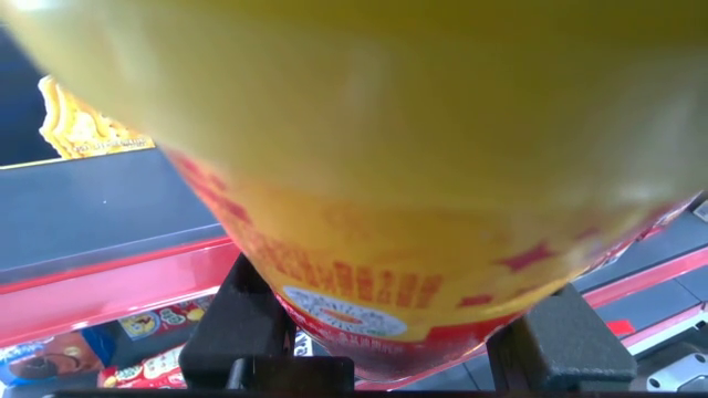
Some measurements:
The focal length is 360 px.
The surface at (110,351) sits 47 cm from the camera.
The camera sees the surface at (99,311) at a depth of 21 cm.
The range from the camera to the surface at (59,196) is 26 cm.
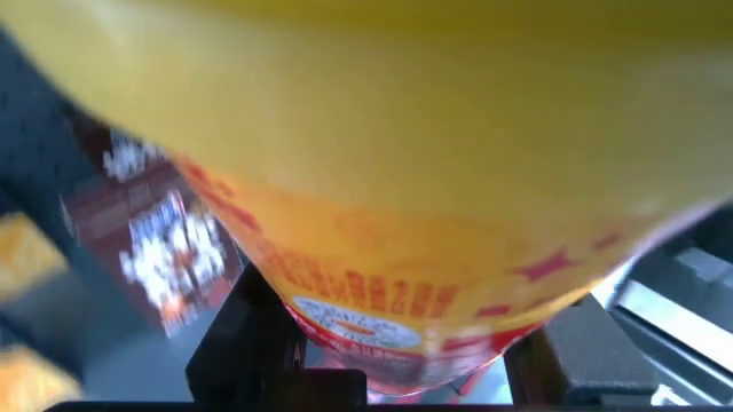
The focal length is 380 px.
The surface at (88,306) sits 35 cm from the camera.
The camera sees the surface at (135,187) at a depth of 25 cm.
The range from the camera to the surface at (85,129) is 33 cm.
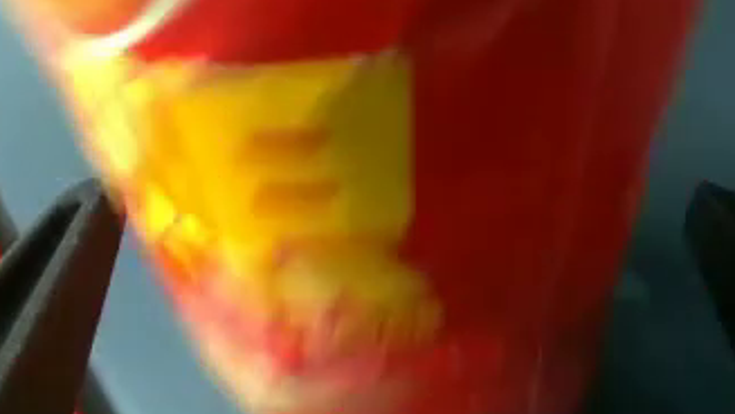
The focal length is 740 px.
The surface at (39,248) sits 10 cm from the camera.
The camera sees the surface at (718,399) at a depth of 18 cm.
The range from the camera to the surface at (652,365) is 19 cm.
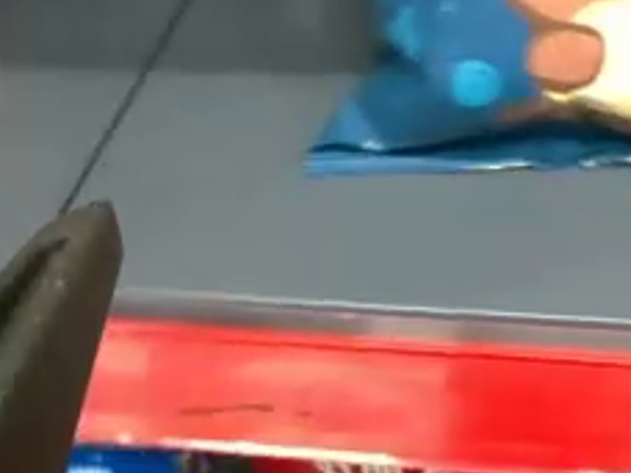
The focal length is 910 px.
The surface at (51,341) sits 10 cm from the camera.
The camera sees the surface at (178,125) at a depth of 35 cm.
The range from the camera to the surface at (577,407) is 25 cm.
